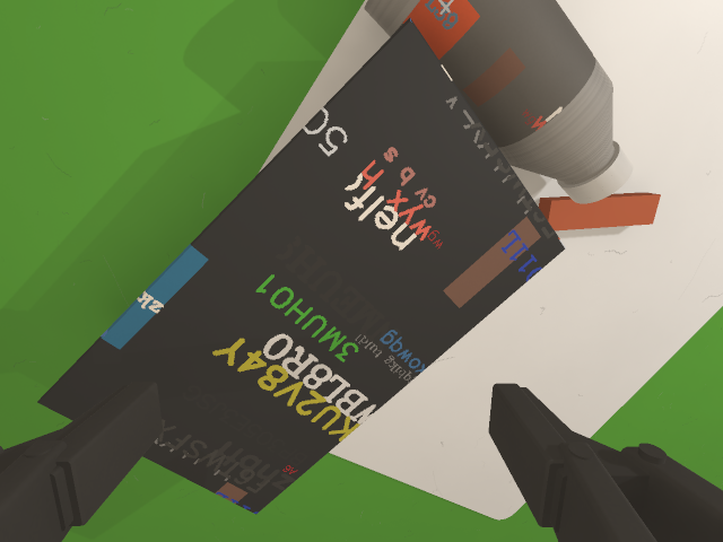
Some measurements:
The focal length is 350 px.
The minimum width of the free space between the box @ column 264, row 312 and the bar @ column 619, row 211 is 2.8 centimeters.
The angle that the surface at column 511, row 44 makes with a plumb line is 75°.
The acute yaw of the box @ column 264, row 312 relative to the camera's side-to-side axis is 43°.
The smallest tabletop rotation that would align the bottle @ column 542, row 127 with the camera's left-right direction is 40°.
